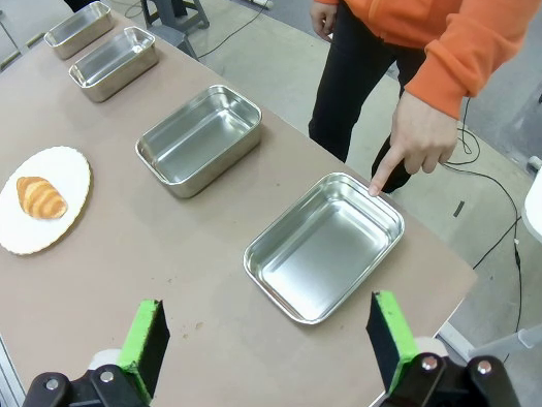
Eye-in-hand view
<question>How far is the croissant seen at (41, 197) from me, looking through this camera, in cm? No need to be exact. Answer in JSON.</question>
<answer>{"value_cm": 54}</answer>
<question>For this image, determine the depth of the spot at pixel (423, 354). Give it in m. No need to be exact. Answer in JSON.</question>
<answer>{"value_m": 0.09}</answer>
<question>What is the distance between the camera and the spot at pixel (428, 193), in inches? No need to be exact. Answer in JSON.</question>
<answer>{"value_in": 57}</answer>
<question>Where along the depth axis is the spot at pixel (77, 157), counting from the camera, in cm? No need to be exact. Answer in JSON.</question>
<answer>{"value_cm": 61}</answer>
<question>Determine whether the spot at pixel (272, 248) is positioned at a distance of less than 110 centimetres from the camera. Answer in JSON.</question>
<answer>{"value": true}</answer>
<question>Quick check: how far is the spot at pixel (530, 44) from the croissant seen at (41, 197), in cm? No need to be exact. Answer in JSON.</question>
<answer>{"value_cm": 265}</answer>
